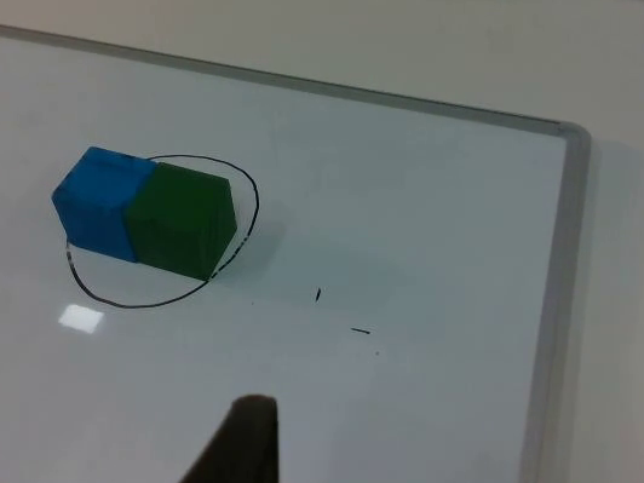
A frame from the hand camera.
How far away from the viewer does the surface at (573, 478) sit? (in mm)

approximately 379 mm

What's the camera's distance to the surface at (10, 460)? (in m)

approximately 0.388 m

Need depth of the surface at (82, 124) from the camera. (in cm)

approximately 57.4 cm

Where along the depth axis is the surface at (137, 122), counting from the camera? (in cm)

approximately 57.4 cm

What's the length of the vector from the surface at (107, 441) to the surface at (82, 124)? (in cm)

approximately 27.7 cm

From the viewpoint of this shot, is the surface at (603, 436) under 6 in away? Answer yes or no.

no

